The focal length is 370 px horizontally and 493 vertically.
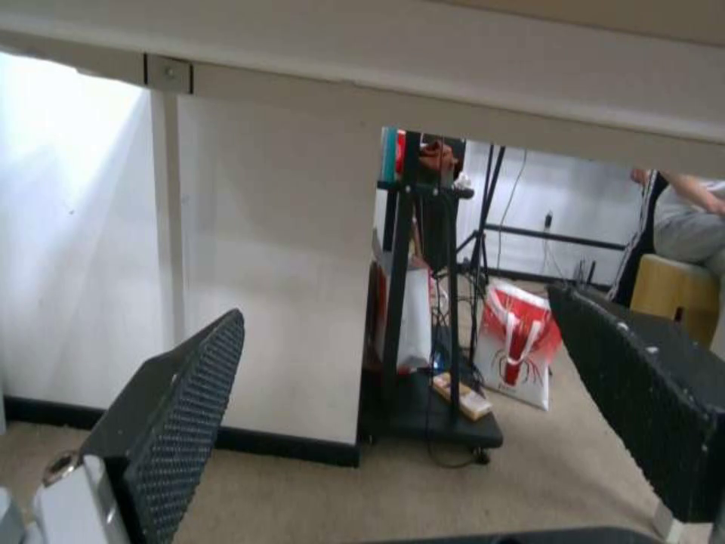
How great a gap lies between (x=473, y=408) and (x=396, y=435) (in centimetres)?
24.6

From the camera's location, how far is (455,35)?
0.238 m

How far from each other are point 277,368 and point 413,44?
78.5 centimetres

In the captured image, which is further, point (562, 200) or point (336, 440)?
point (562, 200)

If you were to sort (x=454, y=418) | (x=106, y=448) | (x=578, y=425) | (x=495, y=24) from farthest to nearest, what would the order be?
(x=578, y=425)
(x=454, y=418)
(x=495, y=24)
(x=106, y=448)

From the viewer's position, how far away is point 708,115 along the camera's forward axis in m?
0.259

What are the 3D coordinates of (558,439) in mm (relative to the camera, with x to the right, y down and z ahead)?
(637, 396, 1207)

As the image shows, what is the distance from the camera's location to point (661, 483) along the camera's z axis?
0.075 metres

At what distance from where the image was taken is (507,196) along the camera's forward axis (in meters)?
2.914

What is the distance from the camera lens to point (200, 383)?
8.7cm

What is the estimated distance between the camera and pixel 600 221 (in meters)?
2.930

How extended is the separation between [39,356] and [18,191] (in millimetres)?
315

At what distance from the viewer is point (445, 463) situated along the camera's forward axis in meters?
1.042

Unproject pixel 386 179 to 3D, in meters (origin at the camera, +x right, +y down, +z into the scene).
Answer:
(0.061, -0.201, 1.004)

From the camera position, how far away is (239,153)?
825 millimetres

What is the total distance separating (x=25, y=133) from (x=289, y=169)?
0.605 meters

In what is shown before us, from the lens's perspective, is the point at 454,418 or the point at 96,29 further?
the point at 454,418

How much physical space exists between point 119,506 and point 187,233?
88.7cm

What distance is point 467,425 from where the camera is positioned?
1063 mm

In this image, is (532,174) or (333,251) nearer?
(333,251)

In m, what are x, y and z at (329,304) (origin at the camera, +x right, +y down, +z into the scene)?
(-0.083, 0.047, 0.895)

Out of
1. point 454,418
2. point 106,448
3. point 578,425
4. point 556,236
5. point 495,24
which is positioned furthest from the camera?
point 556,236

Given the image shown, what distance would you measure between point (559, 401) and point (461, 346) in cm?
39.5
